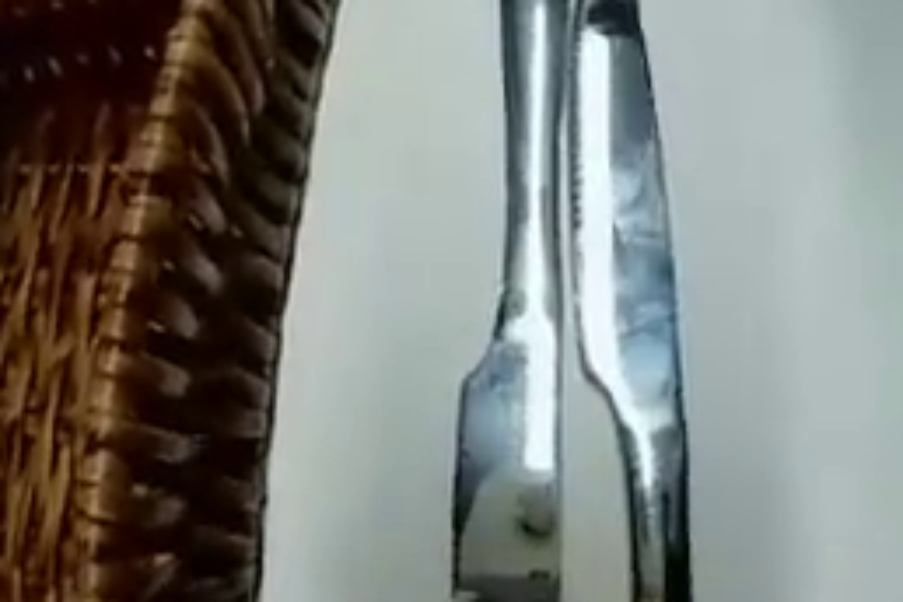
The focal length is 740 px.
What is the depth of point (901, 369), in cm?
12.9
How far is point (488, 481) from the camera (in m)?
0.124
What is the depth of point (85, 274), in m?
0.138
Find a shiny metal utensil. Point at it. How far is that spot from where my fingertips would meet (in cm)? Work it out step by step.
Where the fingertips would meet: pixel (499, 547), depth ≈ 12.4 cm
Shiny metal utensil: pixel (624, 239), depth ≈ 13.8 cm
Forward = object depth - fingertip depth = 13.8 - 12.4 = 1.4 cm
Right of the fingertips ≈ 2.3 cm
Down from the fingertips ≈ -5.5 cm
Straight-line distance = √(forward² + right² + down²) = √(1.4² + 2.3² + (-5.5)²) = 6.1 cm
